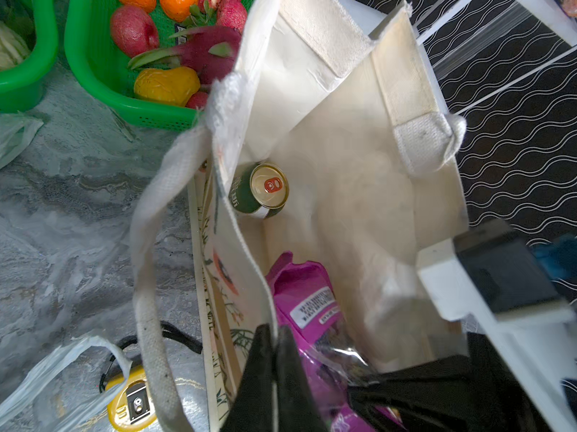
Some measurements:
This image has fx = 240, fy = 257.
how far apart point (x=0, y=371) and point (x=560, y=200)
Give it in metres. Round it. Answer in a sentence. Between point (x=0, y=371) and point (x=560, y=200), the distance is 0.97 m.
what depth is point (x=185, y=305) at
Give it in metres. Round it. Answer in a sentence. The estimated depth of point (x=185, y=305) from the camera is 0.32 m.
In this picture, how far from the camera is point (x=78, y=240)? Give it in metres. Round it. Answer in a sentence. Point (x=78, y=240) appears at a camera distance of 0.27 m.
How far is point (x=78, y=240) from point (x=308, y=309)? Give it in metres. Round it. Tell me briefly. Straight-line distance, point (x=78, y=240) to point (x=308, y=309): 0.28 m.
How far away does point (x=560, y=200) sit from the point where this was shot? Give it in metres. Round it. Answer in a sentence. The depth of point (x=560, y=200) is 0.58 m.
So how far away from us is point (x=198, y=277) in this picture? Give it in metres. Round it. Answer in a sentence. The estimated depth of point (x=198, y=277) from the camera is 0.33 m.
depth from camera for point (x=0, y=371)
Give it in metres. Round it. Answer in a sentence. Looking through the camera, point (x=0, y=371) is about 0.23 m away.
